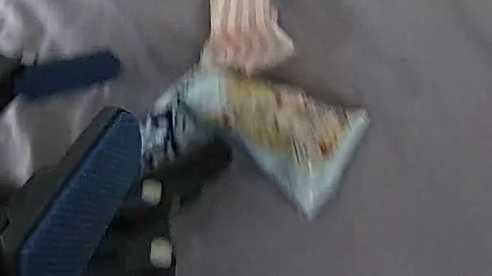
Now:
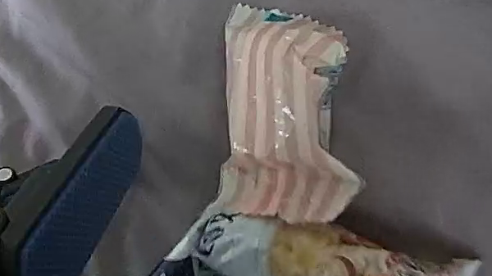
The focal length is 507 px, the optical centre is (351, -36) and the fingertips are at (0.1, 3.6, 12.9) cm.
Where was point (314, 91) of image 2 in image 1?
out of view
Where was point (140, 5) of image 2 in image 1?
out of view
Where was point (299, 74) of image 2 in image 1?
out of view
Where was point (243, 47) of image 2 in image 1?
out of view
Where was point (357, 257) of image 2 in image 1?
[284, 91]
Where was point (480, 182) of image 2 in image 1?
[371, 56]
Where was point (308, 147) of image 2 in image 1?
[263, 23]
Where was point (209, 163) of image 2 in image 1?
[191, 51]
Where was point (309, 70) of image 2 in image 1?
out of view
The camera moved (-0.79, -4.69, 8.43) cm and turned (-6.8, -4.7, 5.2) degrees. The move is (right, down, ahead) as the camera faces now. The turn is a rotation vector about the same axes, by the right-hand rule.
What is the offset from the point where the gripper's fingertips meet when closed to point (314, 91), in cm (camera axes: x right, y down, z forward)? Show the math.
Same point in image 1: out of view, so can't triangulate
Depth by eye ≈ 13.0 cm
Right of the camera = (x - centre x) * depth / focal length = (314 - 351) * 13.0 / 507 = -0.9 cm
Down from the camera = (y - centre y) * depth / focal length = (91 - (-36)) * 13.0 / 507 = 3.3 cm
From the fingertips = (right, down, depth) - fingertips = (-0.9, 3.3, 13.0) - (0.1, 3.6, 12.9) = (-1.0, -0.3, 0.1) cm
Between the fingers? yes
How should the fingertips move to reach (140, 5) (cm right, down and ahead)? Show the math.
Same point in image 1: out of view, so can't triangulate
Depth by eye ≈ 17.7 cm
Right of the camera ≈ -7.9 cm
Down from the camera ≈ 1.5 cm
From the fingertips = (right, down, depth) - fingertips = (-7.9, 1.5, 17.7) - (0.1, 3.6, 12.9) = (-8.0, -2.1, 4.8) cm
Between the fingers? no
